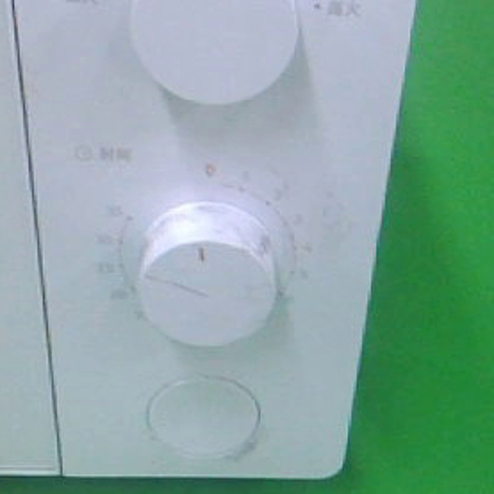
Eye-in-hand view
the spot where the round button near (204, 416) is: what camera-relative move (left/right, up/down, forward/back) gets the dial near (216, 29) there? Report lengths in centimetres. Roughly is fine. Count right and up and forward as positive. -1, -10, +9
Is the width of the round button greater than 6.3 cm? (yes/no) no
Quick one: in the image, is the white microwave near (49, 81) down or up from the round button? up
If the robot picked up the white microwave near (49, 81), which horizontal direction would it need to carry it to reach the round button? right
